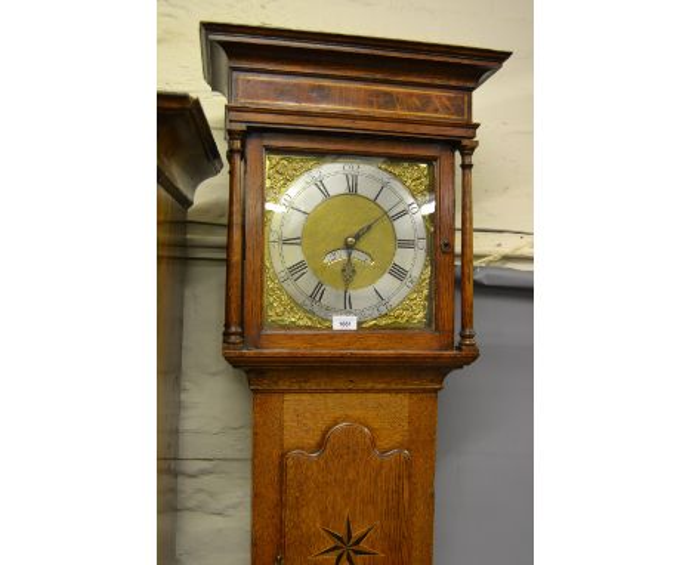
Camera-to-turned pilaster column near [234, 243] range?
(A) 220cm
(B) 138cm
B
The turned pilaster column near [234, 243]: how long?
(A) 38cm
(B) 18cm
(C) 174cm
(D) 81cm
A
